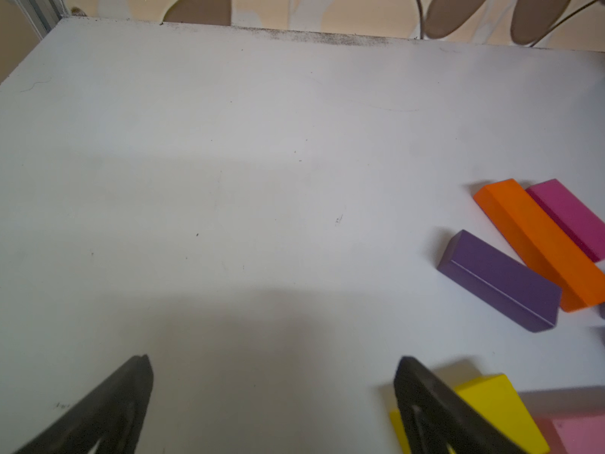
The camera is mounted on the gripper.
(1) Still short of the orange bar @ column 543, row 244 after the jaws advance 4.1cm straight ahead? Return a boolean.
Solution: True
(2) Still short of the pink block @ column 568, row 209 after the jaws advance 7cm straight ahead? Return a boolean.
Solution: True
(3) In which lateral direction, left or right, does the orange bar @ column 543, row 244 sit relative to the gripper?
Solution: right
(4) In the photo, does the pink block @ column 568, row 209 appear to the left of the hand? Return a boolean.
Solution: False
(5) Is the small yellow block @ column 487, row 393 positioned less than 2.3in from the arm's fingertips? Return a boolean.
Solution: False
